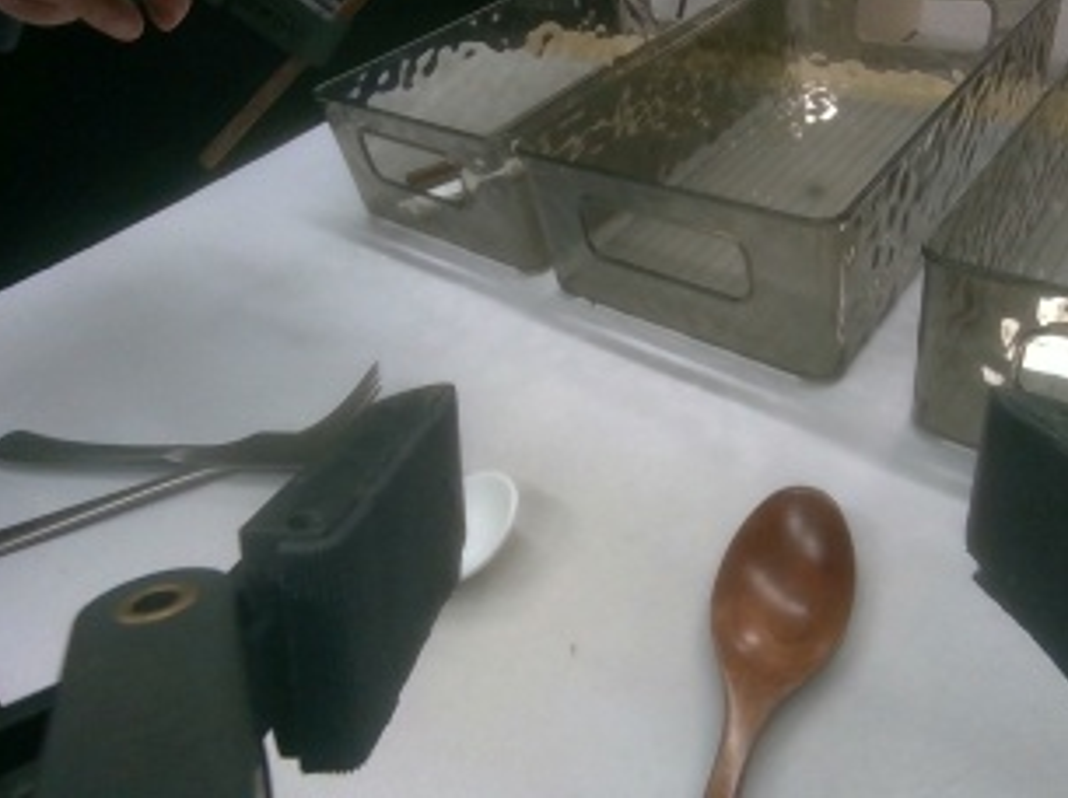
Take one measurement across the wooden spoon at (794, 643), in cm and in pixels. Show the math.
Actual size ≈ 3.6 cm
Opposite edges: (714, 640), (840, 645)
Size in pixels = √((840 - 714)² + (645 - 640)²) = 126 px
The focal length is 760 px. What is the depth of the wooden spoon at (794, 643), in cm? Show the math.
Depth = focal length · actual size / size in pixels = 760 · 3.6 / 126 = 21.7 cm
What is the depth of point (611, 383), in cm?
32.3
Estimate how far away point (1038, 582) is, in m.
0.09
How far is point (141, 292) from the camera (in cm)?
43.8
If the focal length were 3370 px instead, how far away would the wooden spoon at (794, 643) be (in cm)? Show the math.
Depth = focal length · actual size / size in pixels = 3370 · 3.6 / 126 = 96.3 cm
